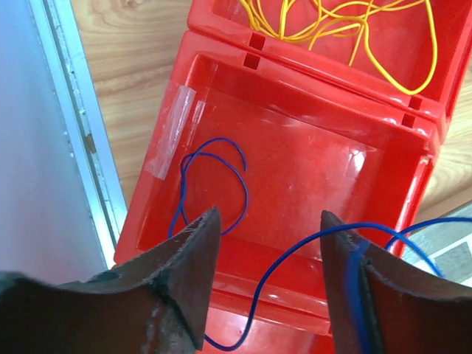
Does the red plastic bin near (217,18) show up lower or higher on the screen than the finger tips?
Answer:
higher
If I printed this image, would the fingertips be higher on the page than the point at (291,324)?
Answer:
yes
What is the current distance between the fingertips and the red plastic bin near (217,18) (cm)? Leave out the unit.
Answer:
9.8
